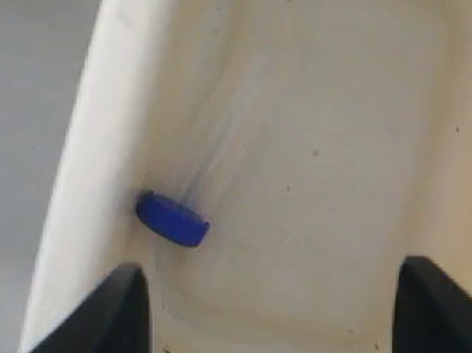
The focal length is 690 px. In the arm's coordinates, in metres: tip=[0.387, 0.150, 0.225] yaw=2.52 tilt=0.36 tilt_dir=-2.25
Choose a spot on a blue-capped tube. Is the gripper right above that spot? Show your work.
Blue-capped tube: at (195, 177)
Spot straight below the gripper: (252, 191)
Error right in the image ≈ -0.029 m
Error up in the image ≈ 0.006 m
Image right, in the arm's axes = (cos(yaw), sin(yaw)) = (cos(2.52), sin(2.52)) = (-0.813, 0.582)
Image up, in the arm's axes = (-sin(yaw), cos(yaw)) = (-0.582, -0.813)
Move = error right * image right + error up * image up = -0.029 * (-0.813, 0.582) + 0.006 * (-0.582, -0.813) = (0.020, -0.022) m
Target = tip + move = (0.387, 0.150) + (0.020, -0.022) = (0.407, 0.128) m
Distance to move = sqrt(0.020^2 + (-0.022)^2) = 0.030 m
Lined up (within 0.02 m)? 0.030 >= 0.02, so no
